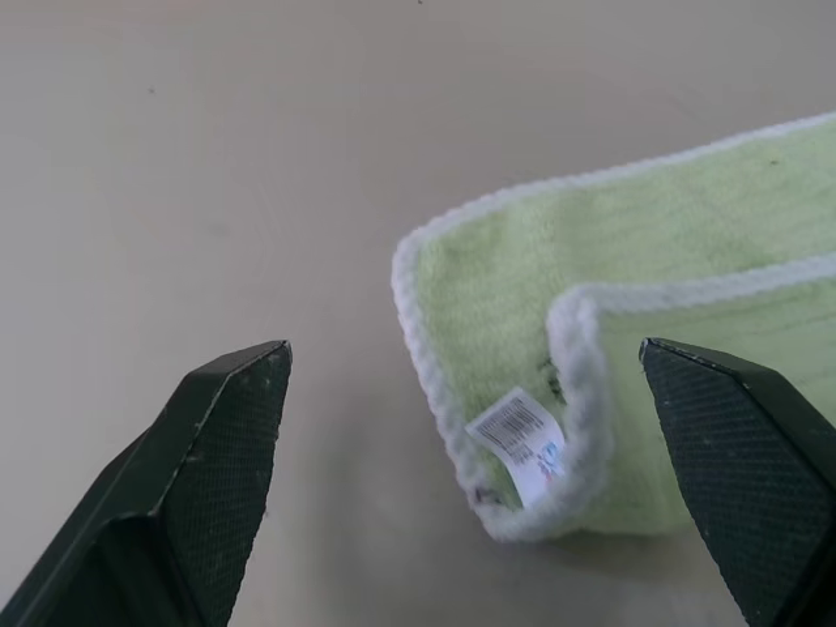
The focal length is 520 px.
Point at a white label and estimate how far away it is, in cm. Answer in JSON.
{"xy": [519, 443], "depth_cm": 12.6}
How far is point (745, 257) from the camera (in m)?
0.162
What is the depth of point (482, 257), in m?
0.159
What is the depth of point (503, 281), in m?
0.153
